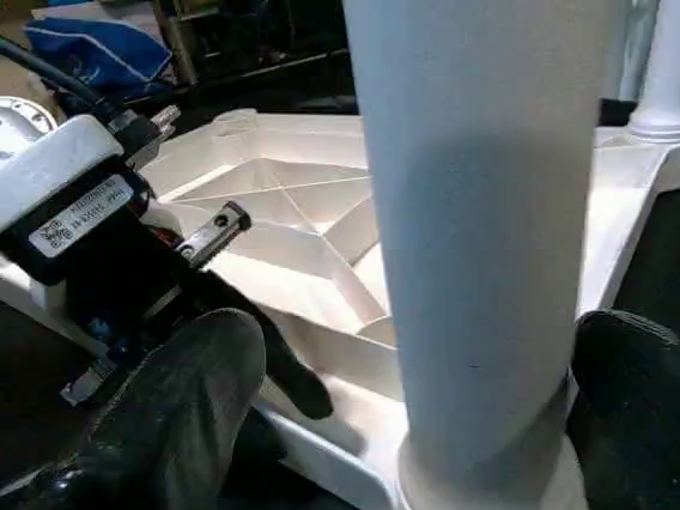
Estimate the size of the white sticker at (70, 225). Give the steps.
Real span ≈ 4.2 cm
Endpoints: (37, 250), (127, 183)
Span in pixels = √((127 - 37)² + (250 - 183)²) = 112 px
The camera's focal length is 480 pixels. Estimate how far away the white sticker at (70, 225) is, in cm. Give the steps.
Distance = focal length × real span / span in pixels = 480 × 4.2 / 112 = 18.0 cm
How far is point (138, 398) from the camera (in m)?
0.07
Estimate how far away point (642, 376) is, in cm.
7.7
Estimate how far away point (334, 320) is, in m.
0.30
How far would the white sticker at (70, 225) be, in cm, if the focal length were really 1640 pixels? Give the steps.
Distance = focal length × real span / span in pixels = 1640 × 4.2 / 112 = 61.5 cm
